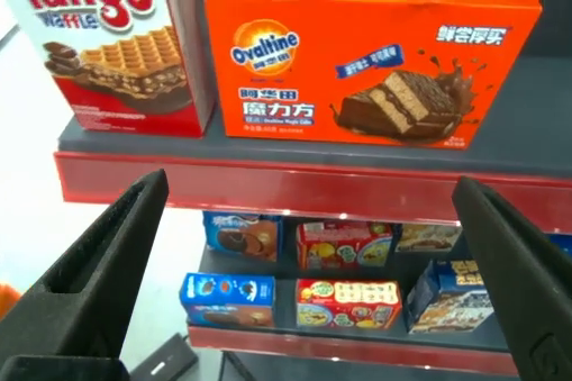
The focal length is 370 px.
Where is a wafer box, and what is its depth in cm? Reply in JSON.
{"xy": [117, 46], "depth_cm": 20.7}
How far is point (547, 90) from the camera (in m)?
0.30
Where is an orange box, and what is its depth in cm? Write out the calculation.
Position in the image: (379, 72)
Endpoints: (217, 74), (506, 74)
Size in the image = 506 - 217 = 289 px
Real size ~ 16.5 cm
Distance = focal length * real size / size in the image = 370 * 16.5 / 289 = 21.1 cm
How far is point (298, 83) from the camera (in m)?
0.23
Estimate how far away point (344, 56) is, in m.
0.21
